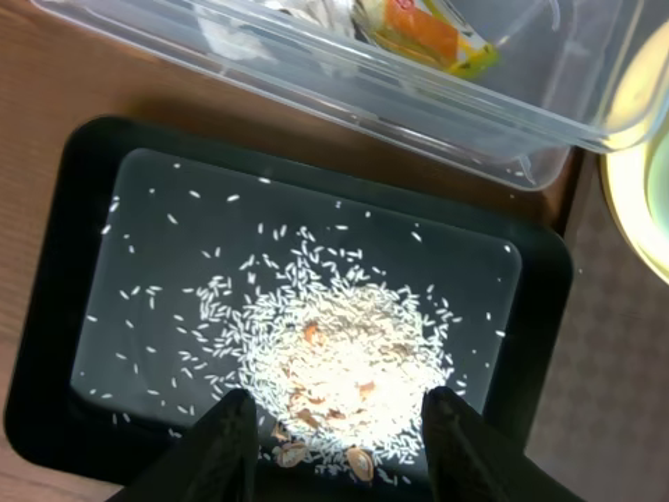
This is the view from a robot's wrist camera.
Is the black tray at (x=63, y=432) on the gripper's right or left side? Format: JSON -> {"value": "left"}
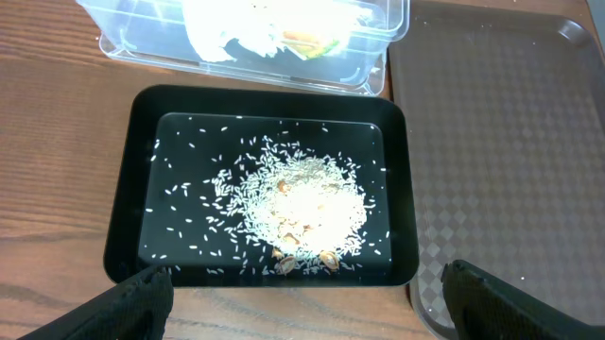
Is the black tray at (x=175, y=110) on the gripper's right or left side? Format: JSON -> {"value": "left"}
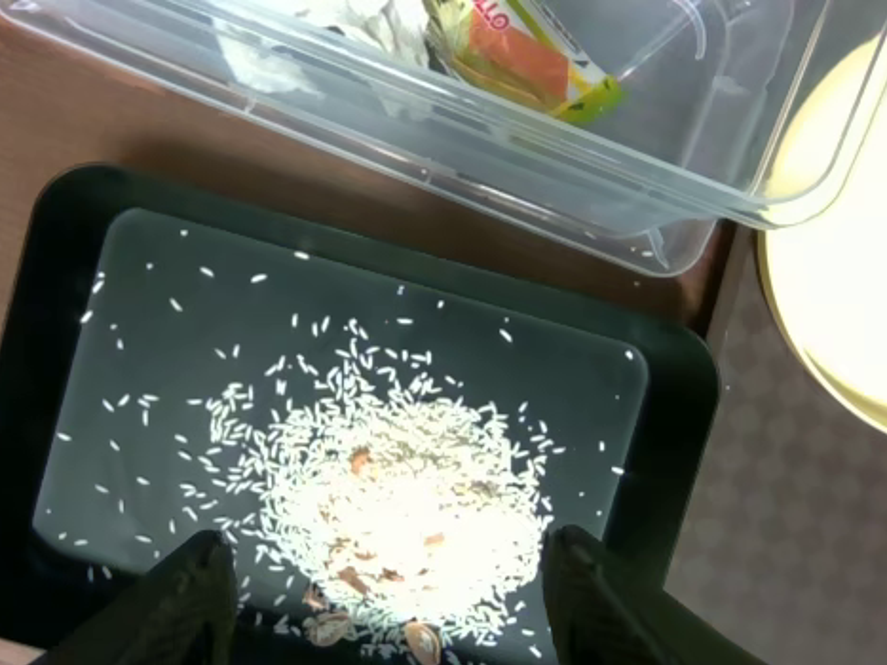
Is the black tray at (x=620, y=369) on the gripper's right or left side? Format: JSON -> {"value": "right"}
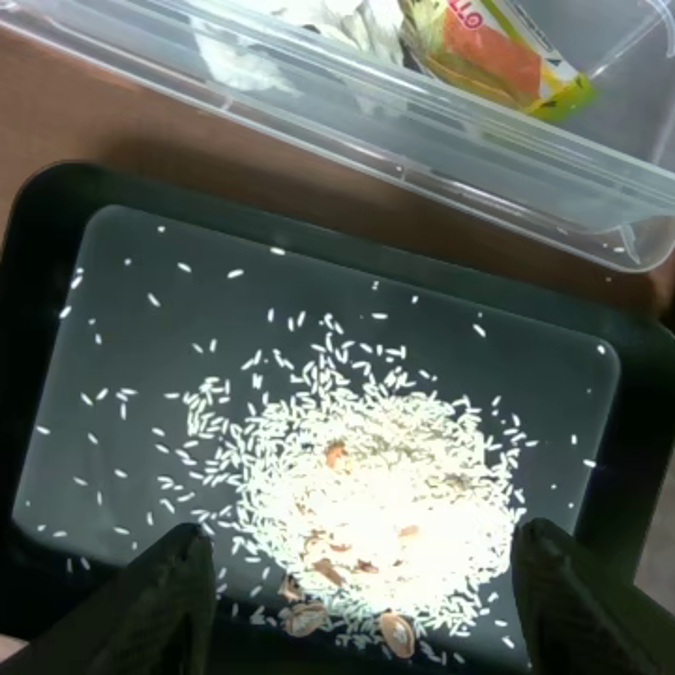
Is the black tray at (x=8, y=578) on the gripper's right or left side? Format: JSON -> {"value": "left"}
